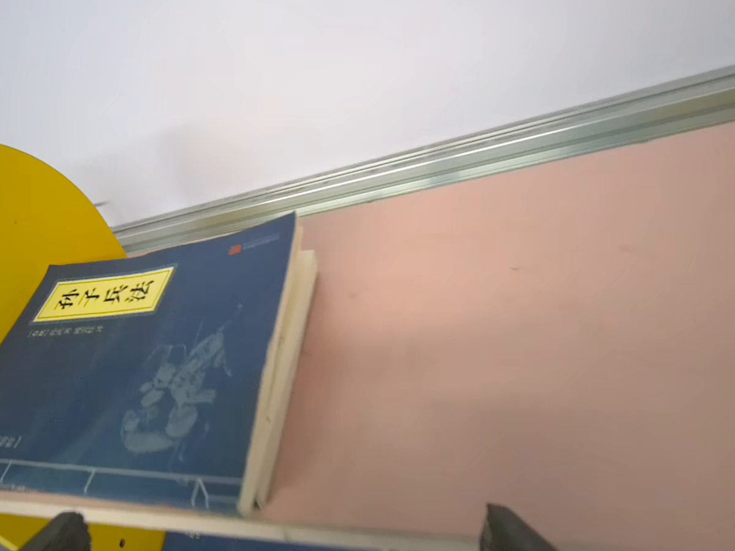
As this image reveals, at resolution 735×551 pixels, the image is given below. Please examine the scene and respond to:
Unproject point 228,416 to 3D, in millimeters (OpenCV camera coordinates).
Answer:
(-54, 51, 150)

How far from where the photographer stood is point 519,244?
0.707 feet

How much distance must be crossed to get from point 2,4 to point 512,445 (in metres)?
0.46

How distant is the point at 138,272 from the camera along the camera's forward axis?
0.22 m

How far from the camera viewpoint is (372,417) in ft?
0.52

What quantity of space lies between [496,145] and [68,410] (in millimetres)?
319

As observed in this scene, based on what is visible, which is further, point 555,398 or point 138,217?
point 138,217

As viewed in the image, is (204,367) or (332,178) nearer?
(204,367)

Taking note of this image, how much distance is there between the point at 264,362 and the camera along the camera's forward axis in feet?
0.53

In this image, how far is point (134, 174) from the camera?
377mm

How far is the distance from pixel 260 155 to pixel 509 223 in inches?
8.97

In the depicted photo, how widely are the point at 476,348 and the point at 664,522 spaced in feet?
0.23

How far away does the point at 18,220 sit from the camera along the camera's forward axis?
0.22 meters

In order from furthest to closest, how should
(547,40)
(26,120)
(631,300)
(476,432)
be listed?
(26,120) > (547,40) > (631,300) > (476,432)

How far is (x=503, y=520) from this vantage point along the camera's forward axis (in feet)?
0.30

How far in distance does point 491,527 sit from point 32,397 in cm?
20.6

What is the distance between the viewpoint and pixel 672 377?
0.499 feet

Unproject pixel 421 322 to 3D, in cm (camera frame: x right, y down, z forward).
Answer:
(2.1, 2.0, 19.1)

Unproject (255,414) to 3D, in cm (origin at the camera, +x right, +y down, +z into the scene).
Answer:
(-4.2, 4.9, 14.8)

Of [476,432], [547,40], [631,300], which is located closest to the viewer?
[476,432]

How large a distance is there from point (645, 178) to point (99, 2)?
37.6 centimetres

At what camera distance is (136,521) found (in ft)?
0.47

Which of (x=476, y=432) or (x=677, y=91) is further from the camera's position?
(x=677, y=91)
